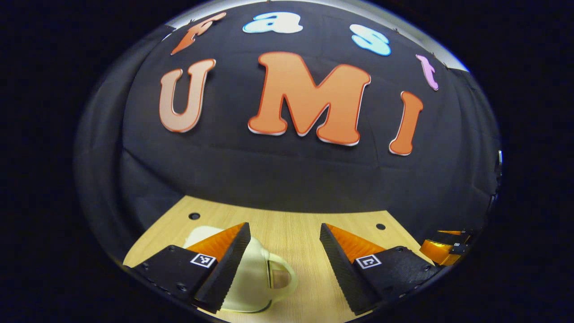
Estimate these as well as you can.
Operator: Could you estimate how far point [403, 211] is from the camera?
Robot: 58.5 cm
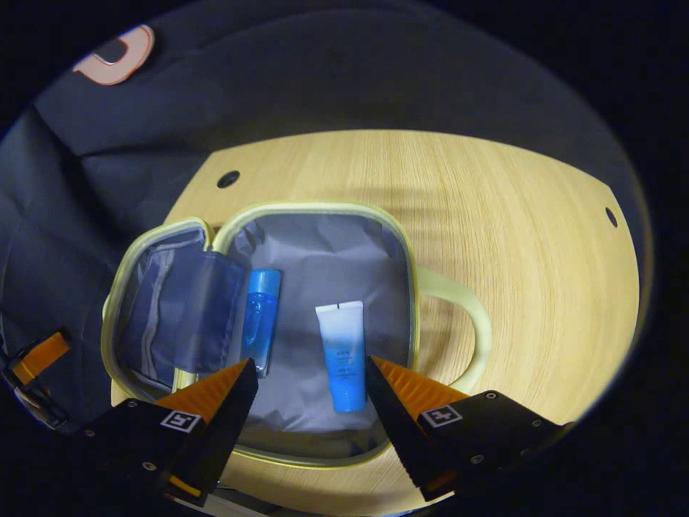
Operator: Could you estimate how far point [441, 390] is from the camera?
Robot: 9.5 cm
